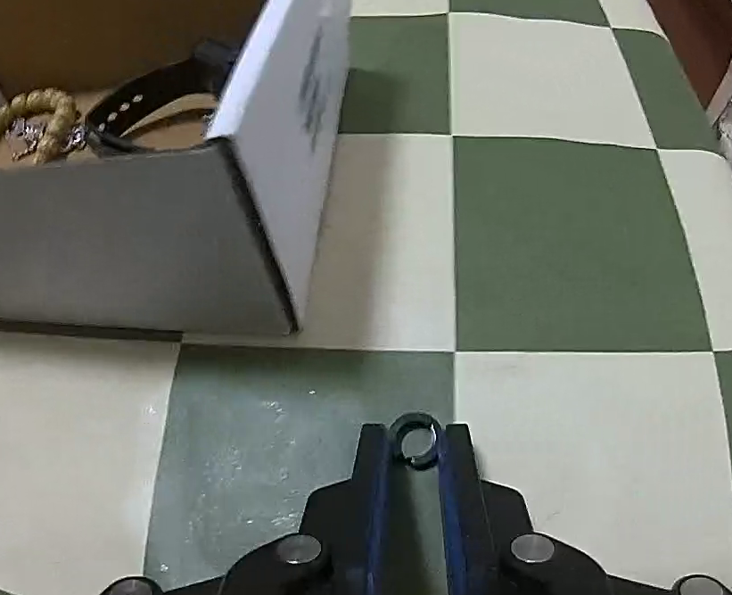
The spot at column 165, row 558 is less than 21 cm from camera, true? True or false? true
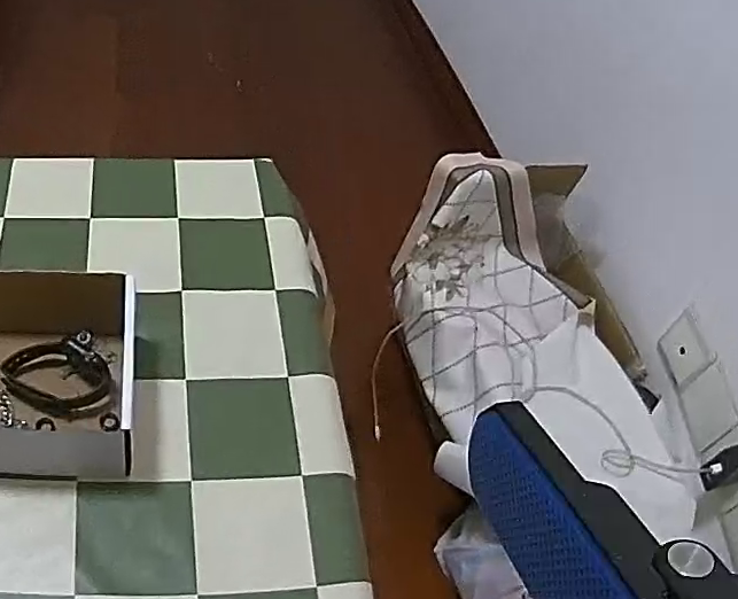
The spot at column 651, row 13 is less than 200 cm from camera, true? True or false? true
